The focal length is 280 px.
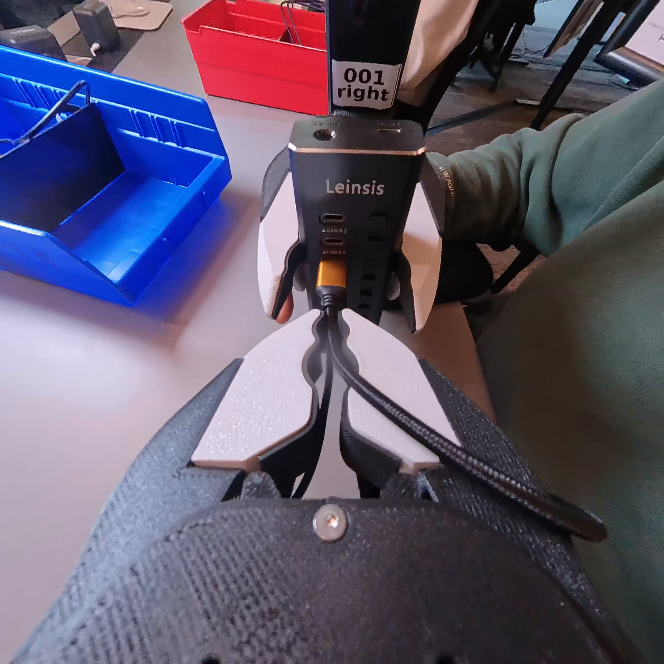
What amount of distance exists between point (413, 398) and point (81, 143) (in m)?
0.437

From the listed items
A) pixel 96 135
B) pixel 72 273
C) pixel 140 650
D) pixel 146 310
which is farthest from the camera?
pixel 96 135

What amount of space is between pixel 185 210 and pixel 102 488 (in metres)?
0.249

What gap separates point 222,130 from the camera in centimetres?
46.2

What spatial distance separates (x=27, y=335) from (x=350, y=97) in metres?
0.332

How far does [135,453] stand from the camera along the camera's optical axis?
0.703 ft

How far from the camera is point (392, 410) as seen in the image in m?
0.076

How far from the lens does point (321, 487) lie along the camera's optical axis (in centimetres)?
21.6

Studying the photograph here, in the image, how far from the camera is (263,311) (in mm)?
290

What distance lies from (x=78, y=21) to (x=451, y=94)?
286.6 centimetres

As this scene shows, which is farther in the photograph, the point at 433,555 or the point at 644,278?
the point at 644,278

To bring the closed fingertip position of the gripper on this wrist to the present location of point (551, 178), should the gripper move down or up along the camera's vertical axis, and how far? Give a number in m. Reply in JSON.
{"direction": "up", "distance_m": 0.152}

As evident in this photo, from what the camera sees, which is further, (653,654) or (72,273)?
(72,273)

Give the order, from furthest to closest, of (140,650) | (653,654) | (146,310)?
(146,310) > (653,654) > (140,650)

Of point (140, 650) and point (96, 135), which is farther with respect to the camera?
point (96, 135)

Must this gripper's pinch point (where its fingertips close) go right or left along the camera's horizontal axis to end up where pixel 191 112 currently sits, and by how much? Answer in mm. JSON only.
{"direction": "left", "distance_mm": 147}

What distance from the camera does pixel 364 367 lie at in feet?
0.301

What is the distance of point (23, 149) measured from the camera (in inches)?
10.18

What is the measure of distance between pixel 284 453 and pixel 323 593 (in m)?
0.029

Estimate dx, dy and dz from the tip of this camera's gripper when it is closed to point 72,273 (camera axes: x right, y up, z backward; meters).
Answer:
(-0.211, 0.039, -0.083)

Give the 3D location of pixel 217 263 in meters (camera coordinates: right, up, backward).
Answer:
(-0.130, 0.077, -0.314)

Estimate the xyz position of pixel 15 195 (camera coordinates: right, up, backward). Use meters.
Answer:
(-0.300, 0.129, -0.264)

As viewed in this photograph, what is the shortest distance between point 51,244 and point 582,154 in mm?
447

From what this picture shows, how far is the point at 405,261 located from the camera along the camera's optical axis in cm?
14.7

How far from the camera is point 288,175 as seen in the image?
16.7 cm

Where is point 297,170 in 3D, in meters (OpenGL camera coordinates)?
(-0.014, 0.065, -0.112)

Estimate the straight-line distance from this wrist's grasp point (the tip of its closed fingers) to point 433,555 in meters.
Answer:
0.110
